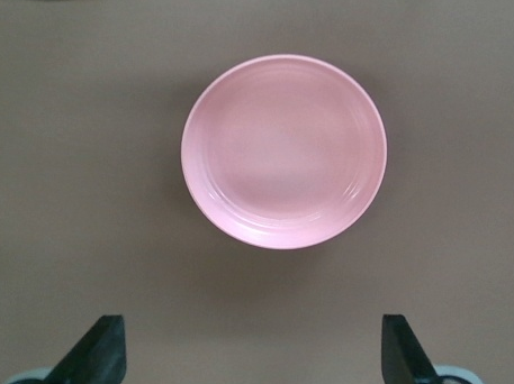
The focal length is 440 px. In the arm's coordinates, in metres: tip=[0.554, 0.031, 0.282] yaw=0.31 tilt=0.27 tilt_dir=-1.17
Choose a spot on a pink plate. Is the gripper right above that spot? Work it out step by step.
Pink plate: pixel (285, 138)
Where the gripper would land: (264, 121)
Error right in the picture: about 0.020 m
Error up in the picture: about -0.018 m
Picture right, in the arm's axes = (cos(yaw), sin(yaw)) = (cos(0.31), sin(0.31)) = (0.952, 0.305)
Picture up, in the arm's axes = (-sin(yaw), cos(yaw)) = (-0.305, 0.952)
Move = error right * picture right + error up * picture up = 0.020 * (0.952, 0.305) + (-0.018) * (-0.305, 0.952) = (0.025, -0.011) m
Goal = tip + move = (0.554, 0.031) + (0.025, -0.011) = (0.579, 0.020) m
Length of the move = sqrt(0.025^2 + (-0.011)^2) = 0.027 m
Lined up (within 0.02 m)? 0.027 >= 0.02, so no
